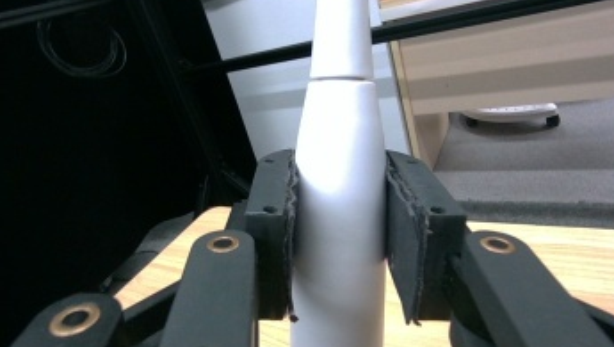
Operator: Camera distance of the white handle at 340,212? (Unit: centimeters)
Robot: 9.2 cm
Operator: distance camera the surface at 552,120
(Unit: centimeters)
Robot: 168.1 cm
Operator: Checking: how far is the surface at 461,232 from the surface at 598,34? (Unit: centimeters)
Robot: 132.0 cm
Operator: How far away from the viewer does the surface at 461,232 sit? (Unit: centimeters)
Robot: 7.3 cm
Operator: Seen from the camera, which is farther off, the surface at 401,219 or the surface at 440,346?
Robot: The surface at 440,346
